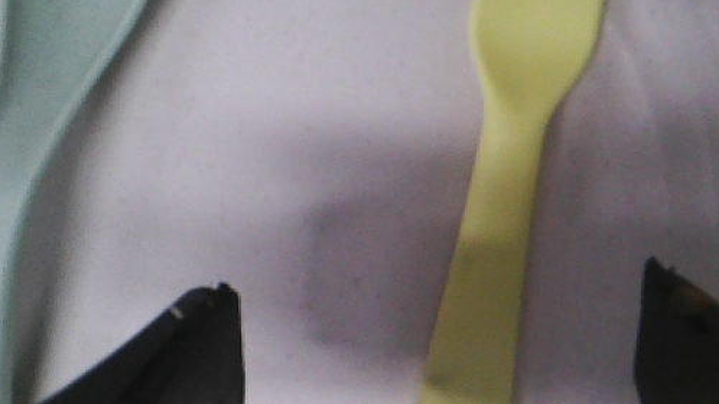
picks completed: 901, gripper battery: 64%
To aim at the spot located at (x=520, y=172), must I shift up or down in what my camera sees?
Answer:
Up.
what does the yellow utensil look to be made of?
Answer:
probably plastic
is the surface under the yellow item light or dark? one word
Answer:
Light
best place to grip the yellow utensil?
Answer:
across its narrow handle
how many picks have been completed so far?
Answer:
901 picks have been completed.
